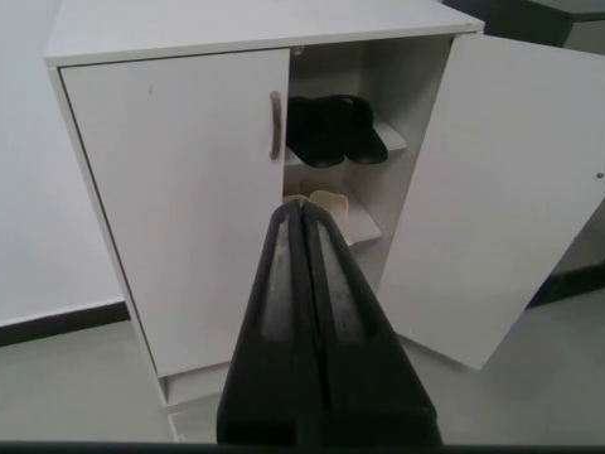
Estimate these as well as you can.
Out of the spot at <558, 392> and the spot at <357, 44>, which is closer in? the spot at <357, 44>
How far is the spot at <468, 189> from where the picture was taken, in cm? 59.3cm
What is the Euclidean distance between the spot at <103, 100> and the spot at <101, 78>, in cm? 2.0cm
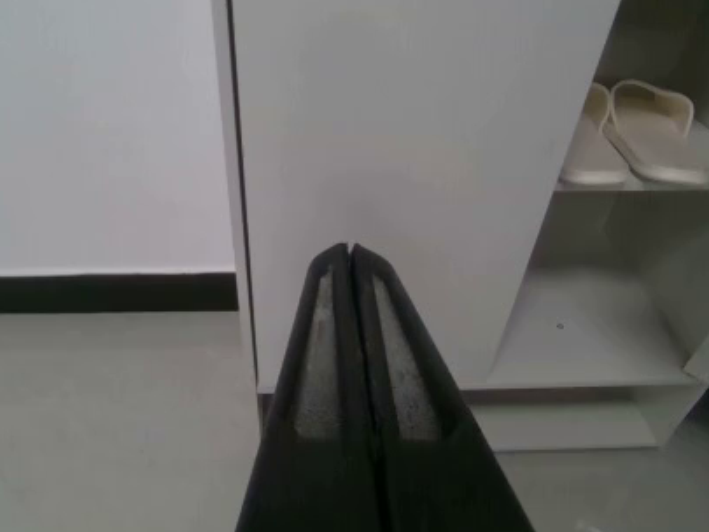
Out of the spot at <676, 83> and the spot at <280, 4>, which is closer in? the spot at <280, 4>
How far is the spot at <340, 7> from where the picture was taken, in cm? 32.0cm
What is the Euclidean distance between the spot at <676, 83> and the spot at <280, 4>, in cm? 49.7cm
